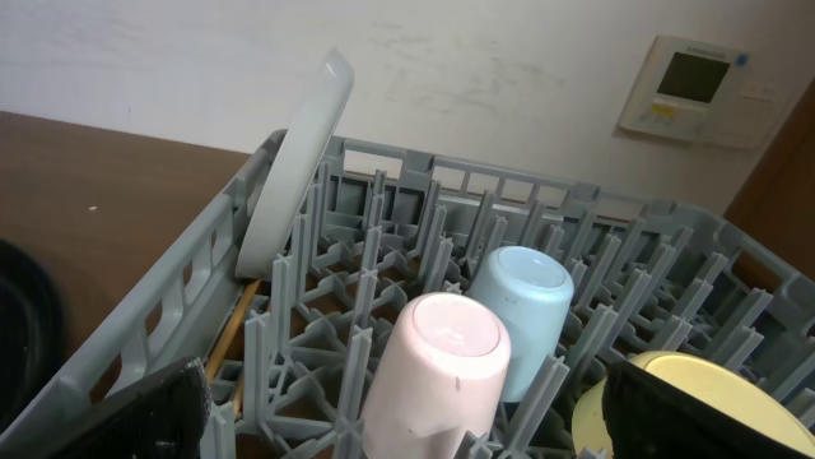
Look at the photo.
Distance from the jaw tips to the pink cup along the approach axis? 6.6 cm
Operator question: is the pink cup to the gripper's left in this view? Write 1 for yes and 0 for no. 0
